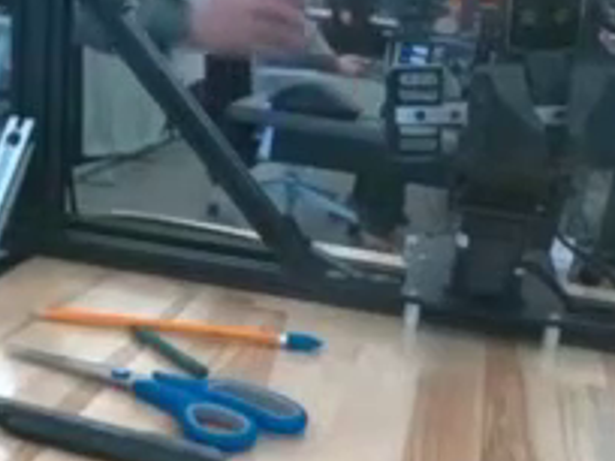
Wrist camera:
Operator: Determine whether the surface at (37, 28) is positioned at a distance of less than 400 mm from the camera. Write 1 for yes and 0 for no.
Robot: 0
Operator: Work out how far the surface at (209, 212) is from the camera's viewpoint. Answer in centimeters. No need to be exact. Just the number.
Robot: 87
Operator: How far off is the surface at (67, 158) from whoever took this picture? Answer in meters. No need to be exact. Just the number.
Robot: 0.81
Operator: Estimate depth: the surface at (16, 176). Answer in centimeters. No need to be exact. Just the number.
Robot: 77
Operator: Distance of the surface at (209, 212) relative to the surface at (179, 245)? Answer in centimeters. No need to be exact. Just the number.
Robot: 6
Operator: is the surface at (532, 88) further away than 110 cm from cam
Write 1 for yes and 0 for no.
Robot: 0
